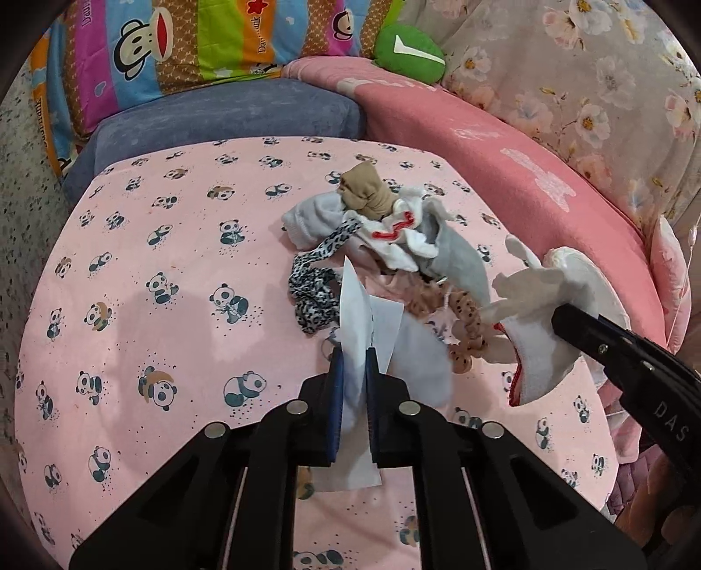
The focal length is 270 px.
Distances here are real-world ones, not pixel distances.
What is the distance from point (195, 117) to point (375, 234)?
49.7cm

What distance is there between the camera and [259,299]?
20.8 cm

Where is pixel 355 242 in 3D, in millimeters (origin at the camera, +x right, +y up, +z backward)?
(-1, 36, -215)

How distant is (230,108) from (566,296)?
0.687 meters

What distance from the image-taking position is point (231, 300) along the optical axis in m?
0.201

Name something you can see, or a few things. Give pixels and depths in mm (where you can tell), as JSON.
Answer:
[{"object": "pink blanket", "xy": [460, 131], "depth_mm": 509}, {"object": "pink panda tablecloth", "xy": [153, 262], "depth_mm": 202}, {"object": "blue cushion", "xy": [228, 114], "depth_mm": 444}, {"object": "white paper wrapper", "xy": [357, 316], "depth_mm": 118}, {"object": "green pillow", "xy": [407, 50]}, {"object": "leopard-print band", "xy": [315, 289]}]

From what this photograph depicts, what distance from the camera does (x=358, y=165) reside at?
22.4 cm

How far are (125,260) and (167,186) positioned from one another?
0.127m

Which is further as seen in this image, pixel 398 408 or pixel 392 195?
pixel 392 195

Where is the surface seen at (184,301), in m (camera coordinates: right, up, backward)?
(-0.142, -0.012, -0.189)

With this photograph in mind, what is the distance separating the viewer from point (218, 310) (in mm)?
194

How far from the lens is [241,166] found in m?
0.313

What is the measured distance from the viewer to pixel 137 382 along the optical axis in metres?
0.141

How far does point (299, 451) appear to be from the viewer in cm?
6.4

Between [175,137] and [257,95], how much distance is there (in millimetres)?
320

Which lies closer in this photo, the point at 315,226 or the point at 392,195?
the point at 315,226

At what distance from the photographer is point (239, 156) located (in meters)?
0.328

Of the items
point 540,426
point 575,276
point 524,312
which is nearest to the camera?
point 575,276
